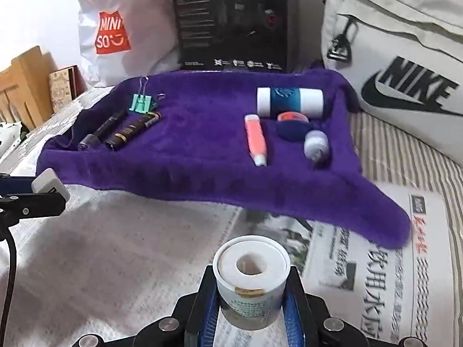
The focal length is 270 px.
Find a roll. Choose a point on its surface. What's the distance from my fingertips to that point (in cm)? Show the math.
Where the fingertips would meet: at (253, 279), depth ~ 12.9 cm
Roll: at (251, 266), depth ~ 10.5 cm
Forward = object depth - fingertip depth = 10.5 - 12.9 = -2.4 cm
Right of the fingertips ~ -0.1 cm
Down from the fingertips ~ -1.2 cm
Distance = sqrt(forward**2 + right**2 + down**2) = sqrt((-2.4)**2 + (-0.1)**2 + (-1.2)**2) = 2.7 cm
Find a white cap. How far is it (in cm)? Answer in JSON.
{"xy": [263, 92], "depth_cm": 28.3}
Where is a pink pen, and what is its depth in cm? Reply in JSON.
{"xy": [254, 131], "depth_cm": 26.4}
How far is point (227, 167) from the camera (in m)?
0.196
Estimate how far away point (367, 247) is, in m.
0.183
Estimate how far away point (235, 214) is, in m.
0.214
